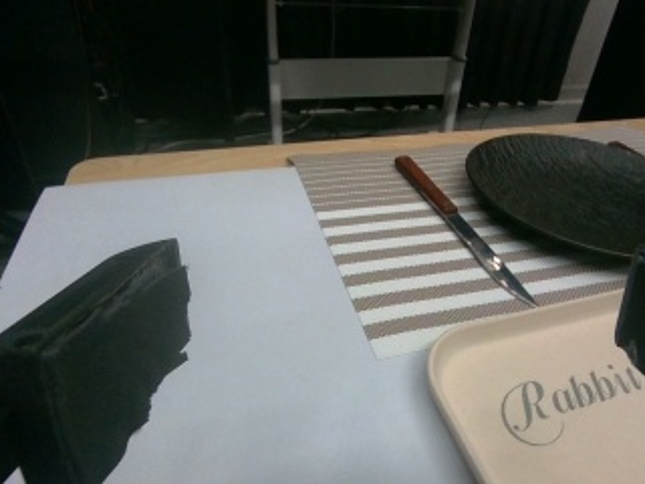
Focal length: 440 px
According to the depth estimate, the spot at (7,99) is 118 cm from the camera.
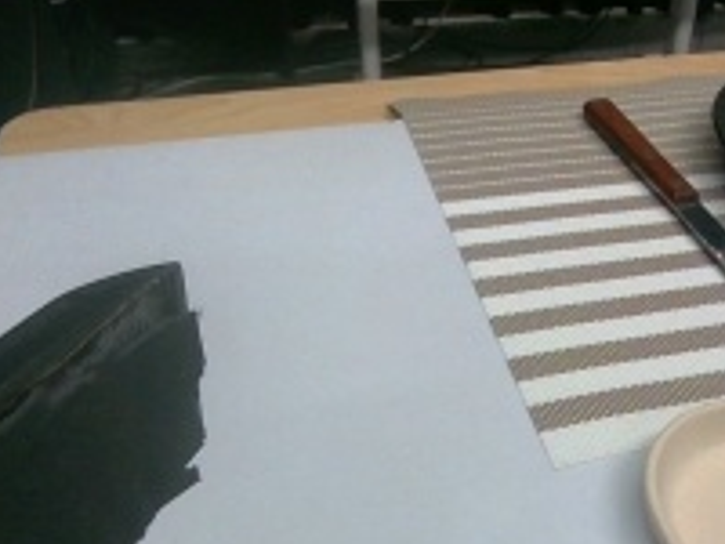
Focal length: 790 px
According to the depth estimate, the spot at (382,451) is 24 cm from the camera.
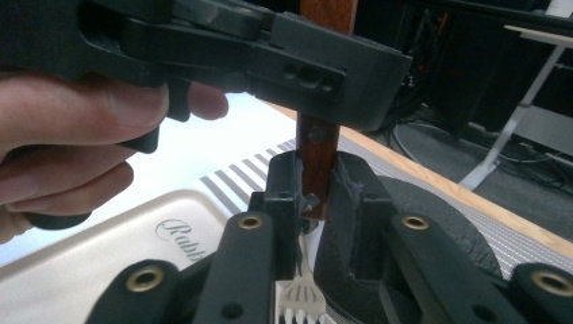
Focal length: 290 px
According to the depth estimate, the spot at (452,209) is 35 cm from the camera.
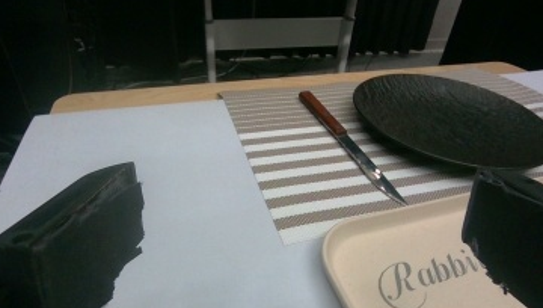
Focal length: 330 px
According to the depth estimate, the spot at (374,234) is 24 cm from the camera.
